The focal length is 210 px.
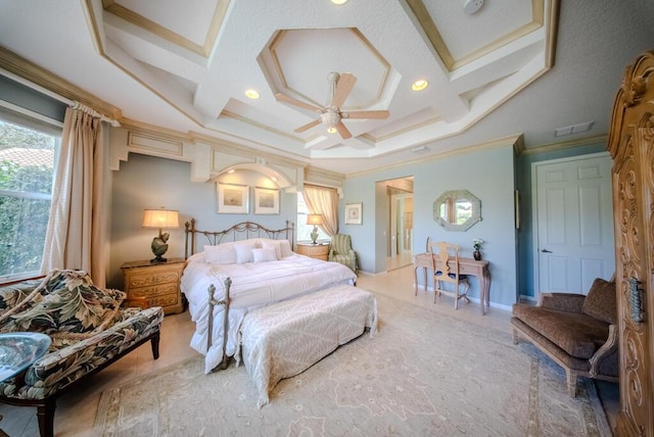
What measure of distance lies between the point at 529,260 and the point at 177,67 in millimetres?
5947

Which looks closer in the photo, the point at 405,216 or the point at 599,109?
the point at 599,109

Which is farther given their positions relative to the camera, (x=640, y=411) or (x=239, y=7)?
(x=239, y=7)

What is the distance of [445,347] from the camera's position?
235cm

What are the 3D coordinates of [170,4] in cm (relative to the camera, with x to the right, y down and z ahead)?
(-122, -167, 164)

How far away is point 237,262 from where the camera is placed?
3629mm

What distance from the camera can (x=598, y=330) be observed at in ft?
5.87

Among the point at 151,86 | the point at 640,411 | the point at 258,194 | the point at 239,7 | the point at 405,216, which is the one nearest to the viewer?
the point at 640,411

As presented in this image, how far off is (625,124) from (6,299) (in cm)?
425

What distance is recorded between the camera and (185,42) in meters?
1.97

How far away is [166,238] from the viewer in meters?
3.29

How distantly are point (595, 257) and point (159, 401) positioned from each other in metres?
5.69

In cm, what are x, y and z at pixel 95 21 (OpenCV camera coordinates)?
(-168, -143, 153)

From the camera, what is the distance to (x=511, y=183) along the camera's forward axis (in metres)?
3.41

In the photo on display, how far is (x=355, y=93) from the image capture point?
8.96 feet

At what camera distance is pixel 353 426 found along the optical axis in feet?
4.77

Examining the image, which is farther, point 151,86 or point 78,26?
point 151,86

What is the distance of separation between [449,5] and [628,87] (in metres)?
1.25

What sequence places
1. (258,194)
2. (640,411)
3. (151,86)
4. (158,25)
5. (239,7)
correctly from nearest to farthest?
1. (640,411)
2. (239,7)
3. (158,25)
4. (151,86)
5. (258,194)

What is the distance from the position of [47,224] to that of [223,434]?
109 inches

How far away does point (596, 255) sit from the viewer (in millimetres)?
3219

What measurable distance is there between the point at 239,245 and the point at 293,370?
2.45 m

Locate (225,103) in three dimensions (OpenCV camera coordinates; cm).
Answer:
(-134, -151, 278)
